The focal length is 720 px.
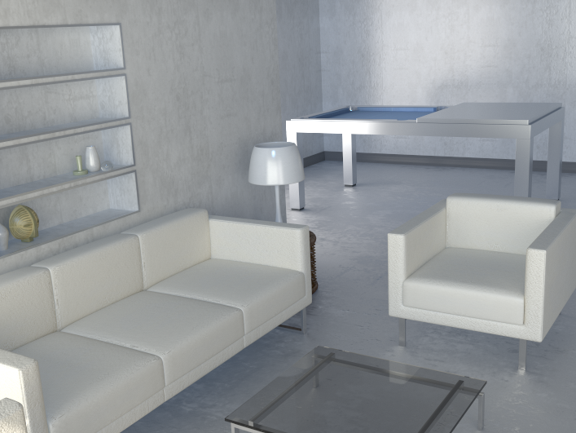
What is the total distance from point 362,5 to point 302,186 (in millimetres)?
2863

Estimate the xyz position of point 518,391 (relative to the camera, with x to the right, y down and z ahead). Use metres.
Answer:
(1.01, 0.77, 3.21)

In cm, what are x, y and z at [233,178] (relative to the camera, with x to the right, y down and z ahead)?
(-35, -24, 461)

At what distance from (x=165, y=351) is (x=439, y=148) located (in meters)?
5.96

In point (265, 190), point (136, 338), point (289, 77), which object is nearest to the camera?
point (136, 338)

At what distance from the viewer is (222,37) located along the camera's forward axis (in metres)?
4.39

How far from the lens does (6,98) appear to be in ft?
11.0

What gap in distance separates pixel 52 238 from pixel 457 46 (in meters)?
5.70

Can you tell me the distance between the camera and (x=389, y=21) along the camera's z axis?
823 cm

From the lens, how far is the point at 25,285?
298 centimetres

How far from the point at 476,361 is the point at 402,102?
529cm

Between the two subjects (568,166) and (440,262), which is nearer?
(440,262)

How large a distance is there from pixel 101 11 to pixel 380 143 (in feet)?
18.0

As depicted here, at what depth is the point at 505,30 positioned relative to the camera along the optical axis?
25.0ft

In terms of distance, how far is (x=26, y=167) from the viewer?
137 inches

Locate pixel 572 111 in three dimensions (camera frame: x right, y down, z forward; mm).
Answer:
(2880, -1065, 7463)

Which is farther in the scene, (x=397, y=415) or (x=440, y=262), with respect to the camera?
(x=440, y=262)

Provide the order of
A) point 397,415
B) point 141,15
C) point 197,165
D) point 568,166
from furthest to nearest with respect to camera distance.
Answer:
point 568,166
point 197,165
point 141,15
point 397,415

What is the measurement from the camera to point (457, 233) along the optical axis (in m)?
4.02

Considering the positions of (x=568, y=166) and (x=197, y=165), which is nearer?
(x=197, y=165)

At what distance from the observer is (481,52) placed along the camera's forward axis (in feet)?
25.6

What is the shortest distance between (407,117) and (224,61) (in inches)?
96.4

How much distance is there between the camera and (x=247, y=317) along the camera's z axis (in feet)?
11.0
